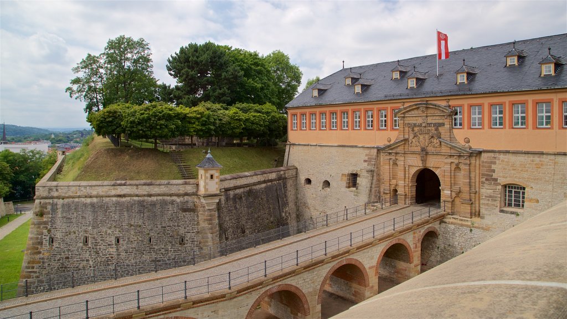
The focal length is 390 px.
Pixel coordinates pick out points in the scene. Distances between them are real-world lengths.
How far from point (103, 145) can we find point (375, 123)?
2014cm

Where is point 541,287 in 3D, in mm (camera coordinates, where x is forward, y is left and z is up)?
(3709, -2483, -1232)

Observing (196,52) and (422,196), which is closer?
(422,196)

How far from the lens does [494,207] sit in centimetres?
2188

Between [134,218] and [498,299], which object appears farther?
[134,218]

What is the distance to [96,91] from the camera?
122 feet

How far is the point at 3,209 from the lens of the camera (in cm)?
4862

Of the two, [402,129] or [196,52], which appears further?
[196,52]

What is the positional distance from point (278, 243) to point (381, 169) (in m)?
11.6

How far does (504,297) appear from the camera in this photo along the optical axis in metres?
3.77

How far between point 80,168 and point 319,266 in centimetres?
1829

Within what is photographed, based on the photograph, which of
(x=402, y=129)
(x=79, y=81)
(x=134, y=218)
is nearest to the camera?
(x=134, y=218)

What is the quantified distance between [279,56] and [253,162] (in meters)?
24.2

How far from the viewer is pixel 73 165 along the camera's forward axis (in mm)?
29359

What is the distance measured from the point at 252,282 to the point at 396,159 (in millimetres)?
15439

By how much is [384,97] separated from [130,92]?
25.1 m

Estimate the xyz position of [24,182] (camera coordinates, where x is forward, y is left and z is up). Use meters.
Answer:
(63.06, 42.40, -3.76)

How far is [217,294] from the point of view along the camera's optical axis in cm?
1330

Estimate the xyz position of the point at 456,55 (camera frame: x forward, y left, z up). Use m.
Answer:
(26.66, -11.95, 7.21)

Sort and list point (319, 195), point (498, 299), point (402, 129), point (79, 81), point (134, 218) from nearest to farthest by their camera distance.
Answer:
point (498, 299)
point (134, 218)
point (402, 129)
point (319, 195)
point (79, 81)

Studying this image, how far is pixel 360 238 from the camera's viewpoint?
18.9 metres

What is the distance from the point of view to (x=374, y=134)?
90.3 feet

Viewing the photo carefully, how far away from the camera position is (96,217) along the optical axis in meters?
21.1
